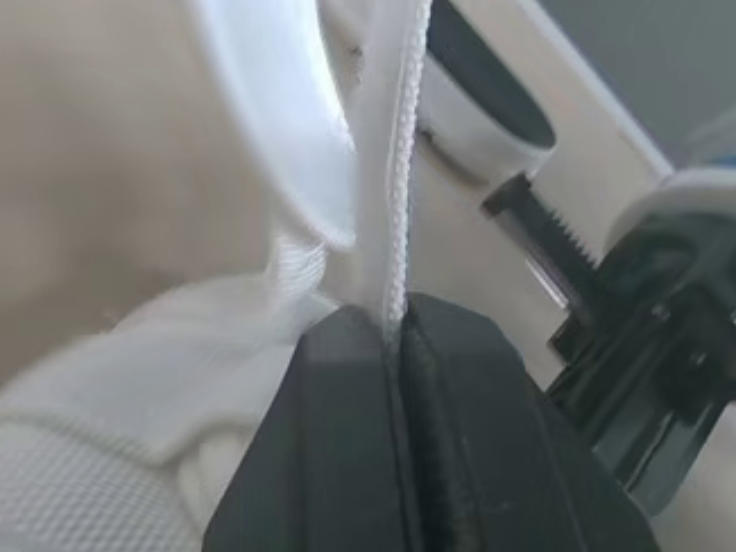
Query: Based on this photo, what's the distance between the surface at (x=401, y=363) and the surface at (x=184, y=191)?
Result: Straight line: 5.9 inches.
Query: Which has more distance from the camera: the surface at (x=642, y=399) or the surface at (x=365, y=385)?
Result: That would be the surface at (x=642, y=399).
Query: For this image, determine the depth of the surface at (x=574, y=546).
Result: Its depth is about 2.4 inches.
